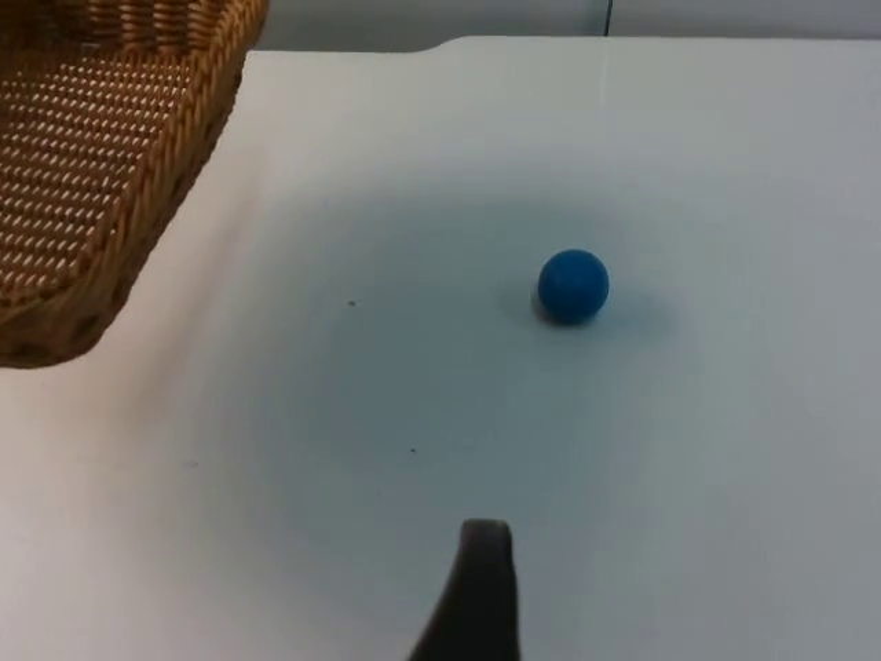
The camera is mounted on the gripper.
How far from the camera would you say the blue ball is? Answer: Around 49.5 centimeters.
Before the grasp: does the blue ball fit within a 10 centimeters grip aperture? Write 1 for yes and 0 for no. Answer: 1
